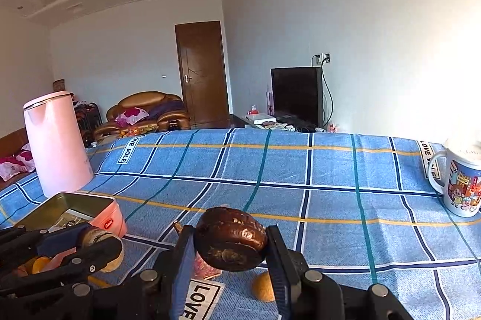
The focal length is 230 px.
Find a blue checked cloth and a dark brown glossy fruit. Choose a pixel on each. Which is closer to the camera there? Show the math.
Blue checked cloth: pixel (355, 202), depth ≈ 28.1 cm
Dark brown glossy fruit: pixel (230, 241), depth ≈ 10.2 cm
Comparison: 10.2 < 28.1
Closer to the camera: dark brown glossy fruit
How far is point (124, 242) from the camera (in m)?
0.256
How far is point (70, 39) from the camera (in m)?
3.072
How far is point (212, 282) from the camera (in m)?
0.196
